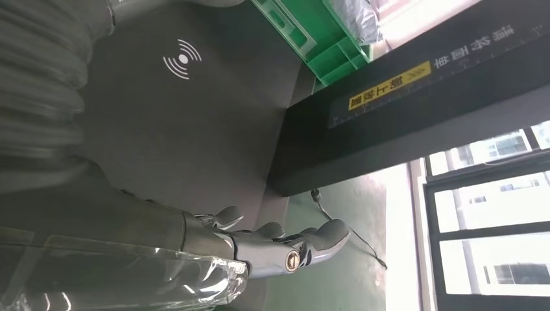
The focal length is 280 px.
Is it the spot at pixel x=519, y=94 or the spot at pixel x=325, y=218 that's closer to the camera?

the spot at pixel x=519, y=94

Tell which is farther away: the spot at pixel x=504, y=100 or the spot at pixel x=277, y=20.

the spot at pixel x=277, y=20

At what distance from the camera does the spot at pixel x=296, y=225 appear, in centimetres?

38.9 centimeters

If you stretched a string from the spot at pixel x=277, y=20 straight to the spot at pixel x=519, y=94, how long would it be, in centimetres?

40.8 centimeters

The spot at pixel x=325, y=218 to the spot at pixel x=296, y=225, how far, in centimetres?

8.7 centimeters

